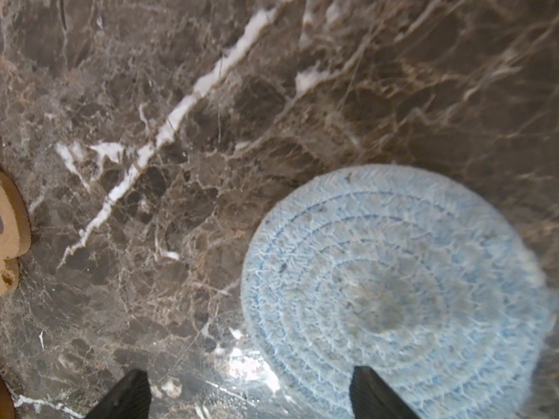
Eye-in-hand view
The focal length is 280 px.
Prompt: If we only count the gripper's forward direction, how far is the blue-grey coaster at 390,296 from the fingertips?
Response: 0.7 inches

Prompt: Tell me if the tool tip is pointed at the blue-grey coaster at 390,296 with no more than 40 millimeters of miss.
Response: nope

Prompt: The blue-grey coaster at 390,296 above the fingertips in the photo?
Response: yep

